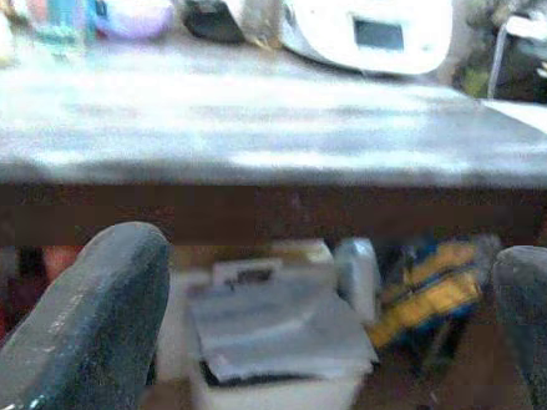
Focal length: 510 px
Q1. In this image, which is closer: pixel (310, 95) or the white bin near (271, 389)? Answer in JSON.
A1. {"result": "pixel (310, 95)"}

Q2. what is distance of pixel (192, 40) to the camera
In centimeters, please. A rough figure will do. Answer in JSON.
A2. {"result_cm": 90}

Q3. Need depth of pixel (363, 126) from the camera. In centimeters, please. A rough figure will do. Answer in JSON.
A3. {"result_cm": 55}

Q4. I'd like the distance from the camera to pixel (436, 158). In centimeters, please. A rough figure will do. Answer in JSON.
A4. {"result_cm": 47}

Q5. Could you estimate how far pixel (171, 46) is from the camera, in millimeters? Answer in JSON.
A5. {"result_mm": 827}

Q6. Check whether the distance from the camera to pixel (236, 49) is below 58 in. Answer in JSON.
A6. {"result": true}

